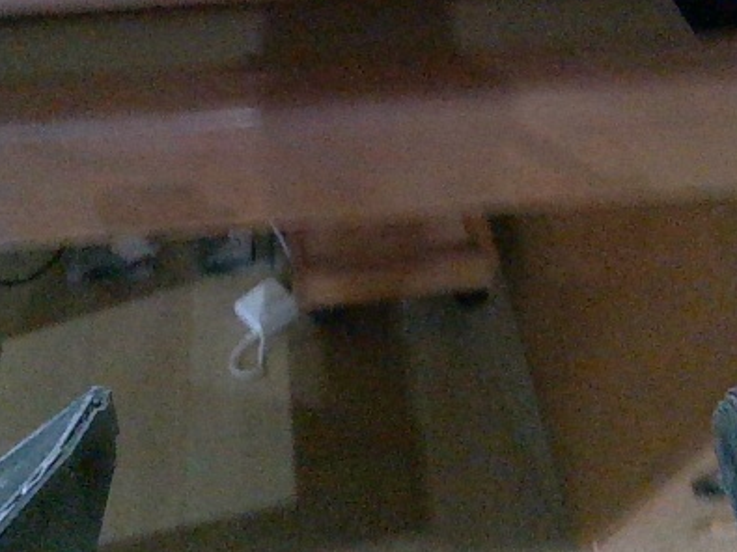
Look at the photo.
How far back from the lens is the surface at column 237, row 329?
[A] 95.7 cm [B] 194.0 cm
[A] 95.7 cm
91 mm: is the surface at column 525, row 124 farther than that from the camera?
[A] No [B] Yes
[B] Yes
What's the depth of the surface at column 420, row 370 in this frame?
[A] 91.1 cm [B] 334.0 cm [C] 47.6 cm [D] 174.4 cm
[A] 91.1 cm
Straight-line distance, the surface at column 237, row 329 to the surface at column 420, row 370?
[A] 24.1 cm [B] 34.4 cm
[A] 24.1 cm
